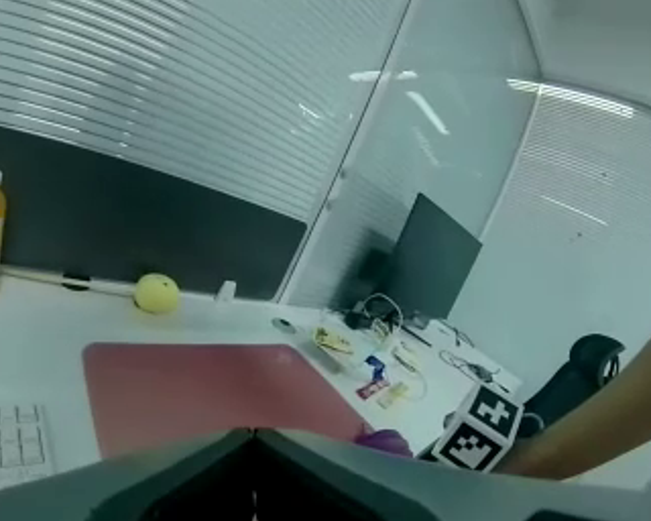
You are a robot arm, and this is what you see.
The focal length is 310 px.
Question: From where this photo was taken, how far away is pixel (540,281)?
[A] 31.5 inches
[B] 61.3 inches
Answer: B

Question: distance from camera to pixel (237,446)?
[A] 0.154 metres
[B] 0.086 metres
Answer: B

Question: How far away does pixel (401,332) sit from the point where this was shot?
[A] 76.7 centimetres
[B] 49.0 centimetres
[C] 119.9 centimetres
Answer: C

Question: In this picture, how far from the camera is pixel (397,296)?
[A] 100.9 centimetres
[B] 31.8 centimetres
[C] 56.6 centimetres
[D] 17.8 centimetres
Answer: A

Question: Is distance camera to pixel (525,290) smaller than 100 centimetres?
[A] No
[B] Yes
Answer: A

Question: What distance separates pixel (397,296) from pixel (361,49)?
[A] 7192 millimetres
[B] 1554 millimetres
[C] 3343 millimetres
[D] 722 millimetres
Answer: D

